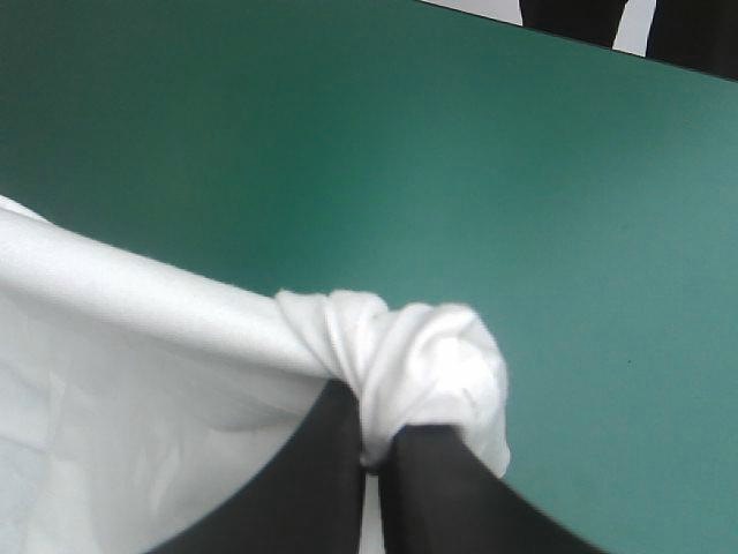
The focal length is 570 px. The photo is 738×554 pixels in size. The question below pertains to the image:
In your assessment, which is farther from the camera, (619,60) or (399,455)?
(619,60)

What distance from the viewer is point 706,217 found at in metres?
0.358

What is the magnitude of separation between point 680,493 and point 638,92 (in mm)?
259

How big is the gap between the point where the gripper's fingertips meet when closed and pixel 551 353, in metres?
0.230

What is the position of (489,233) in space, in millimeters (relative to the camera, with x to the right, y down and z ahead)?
(77, -10, 359)

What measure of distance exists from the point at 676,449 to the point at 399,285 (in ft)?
0.560

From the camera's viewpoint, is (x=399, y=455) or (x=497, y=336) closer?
(x=399, y=455)

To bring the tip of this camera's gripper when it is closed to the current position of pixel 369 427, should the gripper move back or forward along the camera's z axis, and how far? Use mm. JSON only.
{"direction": "back", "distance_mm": 28}

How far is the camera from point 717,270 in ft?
1.128

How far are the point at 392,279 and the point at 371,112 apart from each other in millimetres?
128

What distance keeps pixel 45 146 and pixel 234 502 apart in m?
0.401

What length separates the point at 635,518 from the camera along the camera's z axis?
11.37 inches

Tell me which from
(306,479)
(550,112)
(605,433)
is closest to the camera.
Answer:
(306,479)

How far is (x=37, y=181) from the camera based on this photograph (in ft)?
1.265

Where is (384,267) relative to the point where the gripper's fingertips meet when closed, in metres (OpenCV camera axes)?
(0.009, -0.022, 0.229)

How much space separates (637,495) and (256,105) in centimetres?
33.5

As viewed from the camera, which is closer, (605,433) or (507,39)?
(605,433)

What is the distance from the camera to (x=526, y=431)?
1.011ft

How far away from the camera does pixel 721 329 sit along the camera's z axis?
0.328m

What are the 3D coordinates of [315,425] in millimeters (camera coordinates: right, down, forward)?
(-8, 28, 90)

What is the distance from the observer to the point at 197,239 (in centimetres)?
36.5

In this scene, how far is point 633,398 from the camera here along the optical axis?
31.4cm

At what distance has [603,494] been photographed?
29.4cm

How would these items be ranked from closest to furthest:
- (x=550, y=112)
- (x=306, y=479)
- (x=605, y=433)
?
(x=306, y=479)
(x=605, y=433)
(x=550, y=112)

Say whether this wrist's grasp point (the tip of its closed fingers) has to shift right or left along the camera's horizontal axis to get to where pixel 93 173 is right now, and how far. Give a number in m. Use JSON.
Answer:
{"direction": "left", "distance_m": 0.186}

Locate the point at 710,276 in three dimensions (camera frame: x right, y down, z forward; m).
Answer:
(0.204, 0.016, 0.342)

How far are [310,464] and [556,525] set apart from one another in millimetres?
32
